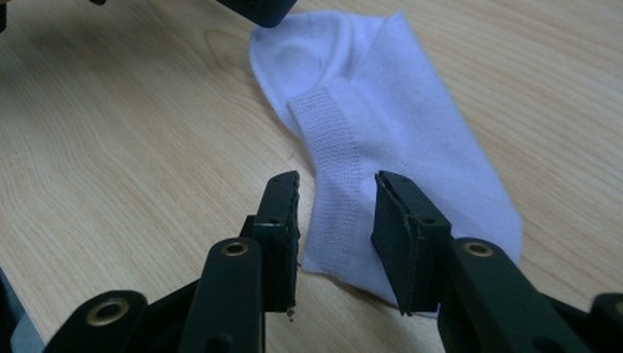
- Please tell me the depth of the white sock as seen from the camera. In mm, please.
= 136
